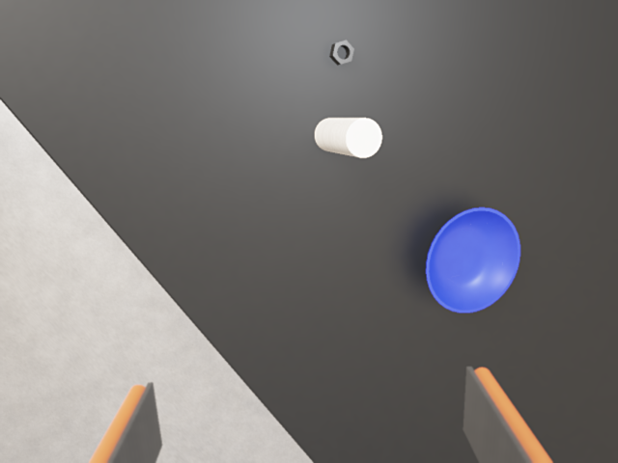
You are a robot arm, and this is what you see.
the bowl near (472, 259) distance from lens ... 549 millimetres
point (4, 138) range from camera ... 1032 millimetres
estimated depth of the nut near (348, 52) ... 450 millimetres
